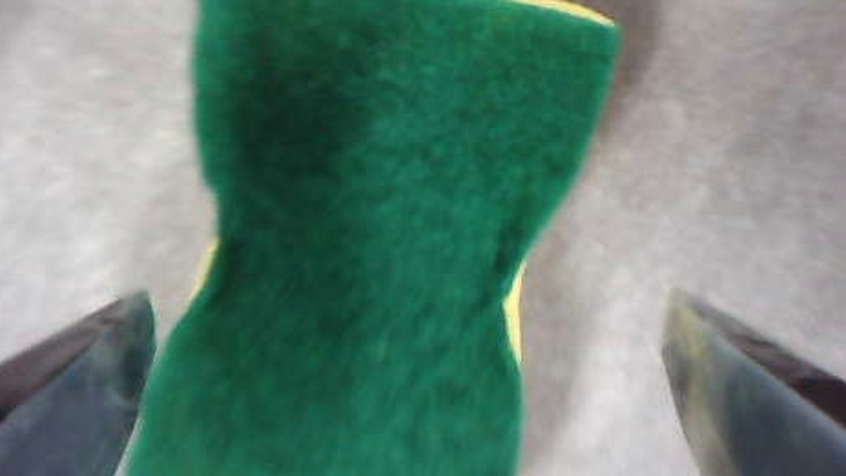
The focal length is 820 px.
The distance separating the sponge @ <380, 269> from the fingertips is 9 millimeters.
